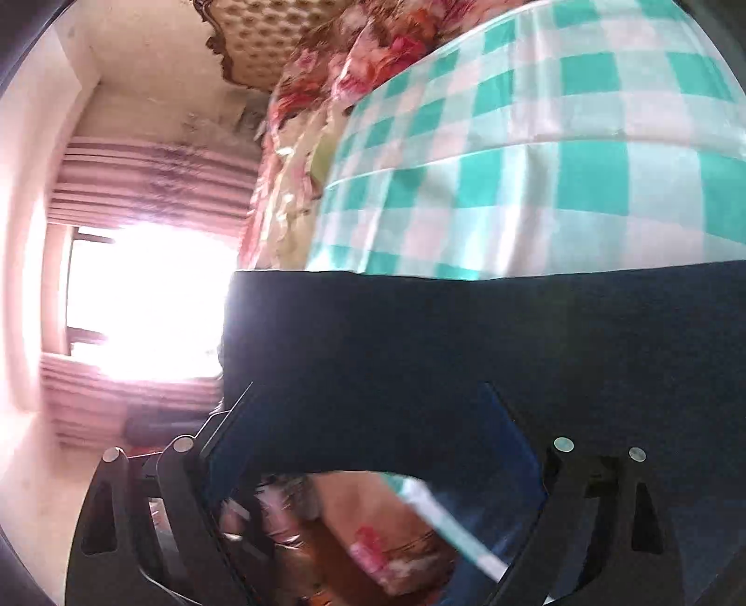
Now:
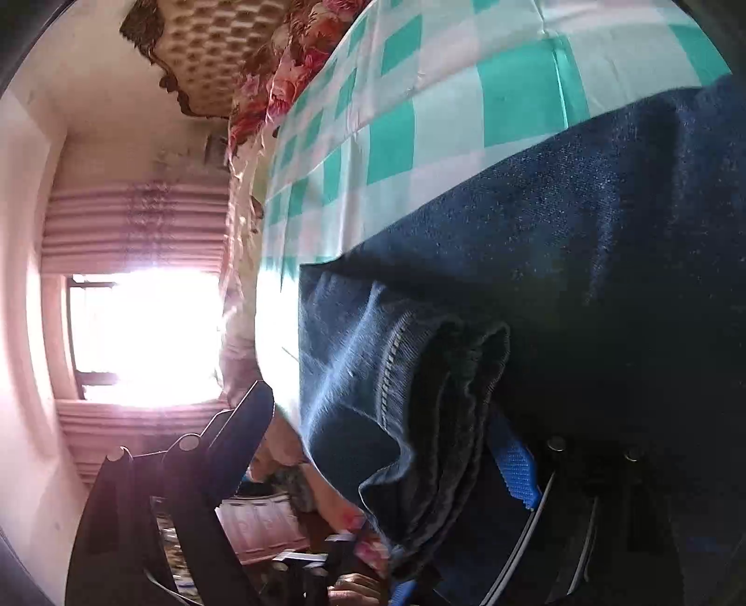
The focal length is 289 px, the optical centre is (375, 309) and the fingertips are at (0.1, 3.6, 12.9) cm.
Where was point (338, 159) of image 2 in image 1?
[494, 162]
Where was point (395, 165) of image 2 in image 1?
[602, 202]
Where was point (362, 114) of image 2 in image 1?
[538, 126]
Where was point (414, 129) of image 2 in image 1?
[630, 176]
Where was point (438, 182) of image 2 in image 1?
[665, 248]
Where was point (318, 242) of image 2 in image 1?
[444, 246]
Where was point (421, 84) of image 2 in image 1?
[633, 133]
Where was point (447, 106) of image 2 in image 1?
[669, 174]
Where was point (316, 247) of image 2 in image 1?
[441, 252]
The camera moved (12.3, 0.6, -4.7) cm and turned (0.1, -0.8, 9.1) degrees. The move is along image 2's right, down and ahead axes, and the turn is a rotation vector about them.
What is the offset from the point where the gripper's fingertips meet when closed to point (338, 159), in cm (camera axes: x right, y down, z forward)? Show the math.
Match in image 1: (494, 162)
Lens distortion: too large to triangulate
Estimated depth ≈ 26.1 cm
Right of the camera ≈ -3.7 cm
Down from the camera ≈ -15.2 cm
Offset = (right, down, depth) − fingertips = (-3.7, -15.2, 26.1) − (0.1, 3.6, 12.9) = (-3.8, -18.8, 13.2) cm
Would the fingertips close on that exact spot? no
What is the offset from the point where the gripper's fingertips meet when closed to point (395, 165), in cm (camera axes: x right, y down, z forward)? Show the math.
Match in image 1: (602, 202)
Lens distortion: too large to triangulate
Estimated depth ≈ 17.6 cm
Right of the camera ≈ 1.3 cm
Down from the camera ≈ -9.6 cm
Offset = (right, down, depth) − fingertips = (1.3, -9.6, 17.6) − (0.1, 3.6, 12.9) = (1.2, -13.2, 4.7) cm
Would the fingertips close on that exact spot? no
